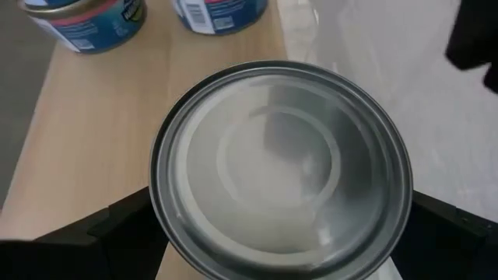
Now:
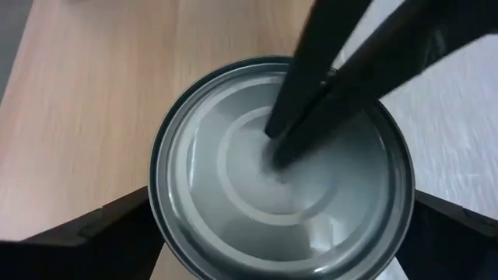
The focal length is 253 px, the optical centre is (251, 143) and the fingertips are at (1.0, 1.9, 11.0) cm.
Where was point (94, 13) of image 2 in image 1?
[103, 65]
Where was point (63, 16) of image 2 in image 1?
[76, 68]
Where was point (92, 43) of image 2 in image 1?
[102, 90]
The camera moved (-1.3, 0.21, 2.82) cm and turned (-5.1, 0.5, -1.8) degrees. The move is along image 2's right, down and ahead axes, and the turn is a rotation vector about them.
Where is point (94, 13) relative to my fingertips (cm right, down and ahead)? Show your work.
In image 1: (103, 65)
Lens distortion: small
With the camera's turn undone = (103, 65) rotated by (5.1, -0.5, 1.8) degrees = (98, 34)
Disparity in y = 34 - 13 = 21 px
Pixels from centre = 34 - 143 = -109 px
Depth = (focal length * move down - pixels from centre * move ahead) / disparity = (253 * 0.21 - (-109) * 2.82) / 21 = (53.13 - (-307.38)) / 21 = 360.51 / 21 = 17.2 cm
Right of the camera = (x - centre x) * depth / focal length = (94 - 251) * 17.2 / 253 = -10.7 cm
Down from the camera = (y - centre y) * depth / focal length = (13 - 143) * 17.2 / 253 = -8.8 cm
From the fingertips = (right, down, depth) - fingertips = (-10.7, -8.8, 17.2) - (1.0, 1.9, 11.0) = (-11.7, -10.7, 6.2) cm
Would the fingertips close on that exact spot? no
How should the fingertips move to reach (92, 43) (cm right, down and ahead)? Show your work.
In image 1: (102, 90)
Lens distortion: small
With the camera's turn undone = (102, 90) rotated by (5.1, -0.5, 1.8) degrees = (98, 61)
Disparity in y = 61 - 43 = 18 px
Pixels from centre = 61 - 143 = -82 px
Depth = (focal length * move down - pixels from centre * move ahead) / disparity = (253 * 0.21 - (-82) * 2.82) / 18 = (53.13 - (-231.24)) / 18 = 284.37 / 18 = 15.8 cm
Right of the camera = (x - centre x) * depth / focal length = (92 - 251) * 15.8 / 253 = -9.9 cm
Down from the camera = (y - centre y) * depth / focal length = (43 - 143) * 15.8 / 253 = -6.2 cm
From the fingertips = (right, down, depth) - fingertips = (-9.9, -6.2, 15.8) - (1.0, 1.9, 11.0) = (-10.9, -8.1, 4.8) cm
Would the fingertips close on that exact spot? no
